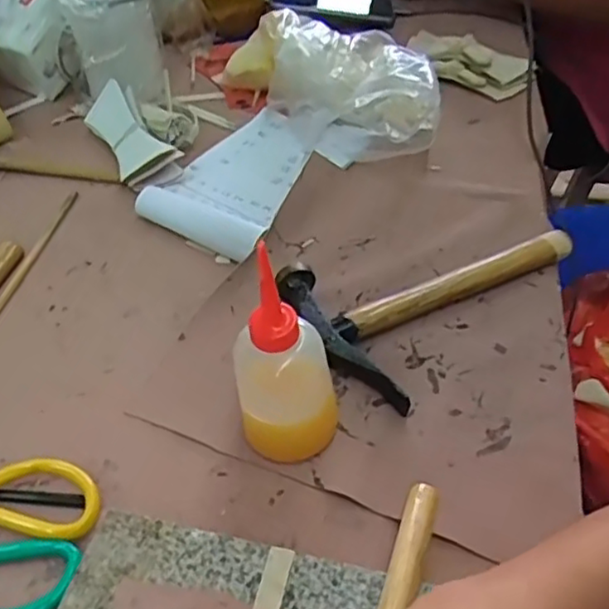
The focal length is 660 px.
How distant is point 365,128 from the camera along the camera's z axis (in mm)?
683

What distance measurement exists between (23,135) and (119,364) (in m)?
0.377

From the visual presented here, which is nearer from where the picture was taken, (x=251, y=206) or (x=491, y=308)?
(x=491, y=308)

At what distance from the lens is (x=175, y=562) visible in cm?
38.9

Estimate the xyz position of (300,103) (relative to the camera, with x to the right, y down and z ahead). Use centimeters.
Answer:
(-0.4, -21.1, 69.4)

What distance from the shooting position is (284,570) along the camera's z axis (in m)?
0.379

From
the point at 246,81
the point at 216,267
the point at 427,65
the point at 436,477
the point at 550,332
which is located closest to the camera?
the point at 436,477

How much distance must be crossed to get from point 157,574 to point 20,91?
63.2 cm

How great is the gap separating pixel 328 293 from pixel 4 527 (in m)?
0.293

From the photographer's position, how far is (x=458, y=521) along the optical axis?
0.412 m

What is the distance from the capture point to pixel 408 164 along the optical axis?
640 mm

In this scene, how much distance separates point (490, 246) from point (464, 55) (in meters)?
0.297

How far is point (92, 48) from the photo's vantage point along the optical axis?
2.313 feet

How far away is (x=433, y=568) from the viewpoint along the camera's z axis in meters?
0.406

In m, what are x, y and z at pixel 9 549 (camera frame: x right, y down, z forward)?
(-0.188, 0.157, 0.422)

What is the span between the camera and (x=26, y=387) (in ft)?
1.687

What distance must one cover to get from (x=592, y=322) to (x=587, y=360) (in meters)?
0.084

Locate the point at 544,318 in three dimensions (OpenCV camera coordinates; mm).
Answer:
(188, 11, 522)

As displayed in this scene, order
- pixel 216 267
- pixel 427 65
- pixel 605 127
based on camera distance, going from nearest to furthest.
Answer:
pixel 216 267, pixel 427 65, pixel 605 127

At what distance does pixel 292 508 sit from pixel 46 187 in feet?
1.439

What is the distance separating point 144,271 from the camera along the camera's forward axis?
1.946 feet

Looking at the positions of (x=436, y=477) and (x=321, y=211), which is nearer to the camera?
(x=436, y=477)

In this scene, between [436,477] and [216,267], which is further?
[216,267]
